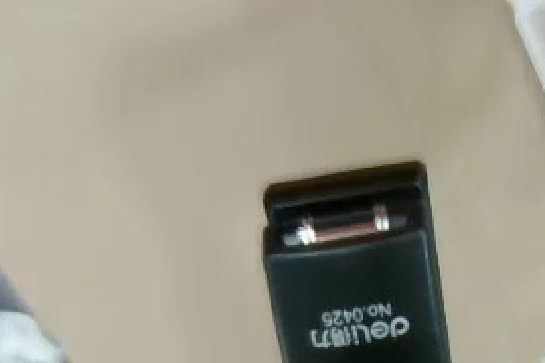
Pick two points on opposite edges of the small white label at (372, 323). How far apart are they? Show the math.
True span: about 1.5 cm
Edges: (311, 332), (407, 319)
Apparent span = sqrt((407 - 311)^2 + (332 - 319)^2) = 97 px
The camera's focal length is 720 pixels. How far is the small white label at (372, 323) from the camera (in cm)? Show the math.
Depth = focal length * true span / apparent span = 720 * 1.5 / 97 = 11.1 cm
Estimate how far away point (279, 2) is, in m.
0.442
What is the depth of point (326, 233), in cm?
11.7
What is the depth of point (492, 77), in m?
0.471
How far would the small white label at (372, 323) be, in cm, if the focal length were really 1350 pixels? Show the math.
Depth = focal length * true span / apparent span = 1350 * 1.5 / 97 = 20.9 cm
